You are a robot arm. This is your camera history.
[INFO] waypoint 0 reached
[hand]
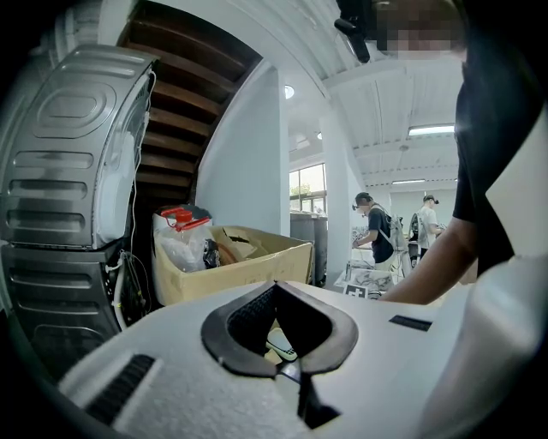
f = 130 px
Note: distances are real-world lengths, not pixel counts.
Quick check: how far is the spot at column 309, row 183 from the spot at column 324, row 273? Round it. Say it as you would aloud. three hundred thirty-two centimetres
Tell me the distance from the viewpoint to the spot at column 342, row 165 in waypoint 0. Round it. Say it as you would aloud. one hundred twenty-nine centimetres
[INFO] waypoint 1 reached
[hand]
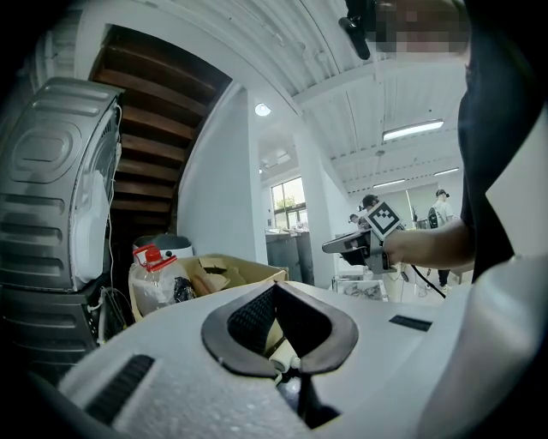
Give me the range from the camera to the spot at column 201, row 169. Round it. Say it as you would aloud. one hundred twenty-eight centimetres
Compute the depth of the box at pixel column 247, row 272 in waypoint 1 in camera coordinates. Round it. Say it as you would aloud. seventy centimetres
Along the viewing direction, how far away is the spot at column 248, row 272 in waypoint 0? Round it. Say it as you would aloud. thirty centimetres
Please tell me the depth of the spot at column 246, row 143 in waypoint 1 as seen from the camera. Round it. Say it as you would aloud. eighty-three centimetres
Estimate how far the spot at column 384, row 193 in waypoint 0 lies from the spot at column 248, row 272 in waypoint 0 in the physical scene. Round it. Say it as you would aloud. six hundred forty-nine centimetres
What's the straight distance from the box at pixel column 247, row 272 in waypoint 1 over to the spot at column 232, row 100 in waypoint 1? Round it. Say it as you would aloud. one hundred sixty centimetres
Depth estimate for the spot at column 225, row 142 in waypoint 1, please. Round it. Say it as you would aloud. one hundred centimetres
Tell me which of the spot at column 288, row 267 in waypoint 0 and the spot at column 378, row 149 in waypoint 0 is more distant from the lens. the spot at column 378, row 149 in waypoint 0
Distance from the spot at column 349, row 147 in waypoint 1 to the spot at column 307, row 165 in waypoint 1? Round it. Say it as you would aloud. one hundred seventy-nine centimetres
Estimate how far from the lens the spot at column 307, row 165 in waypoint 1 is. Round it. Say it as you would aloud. one hundred forty-seven centimetres
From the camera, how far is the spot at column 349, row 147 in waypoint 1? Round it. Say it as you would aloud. two hundred thirty-eight centimetres
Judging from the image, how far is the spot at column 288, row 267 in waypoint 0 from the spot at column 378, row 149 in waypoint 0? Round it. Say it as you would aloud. three hundred forty centimetres
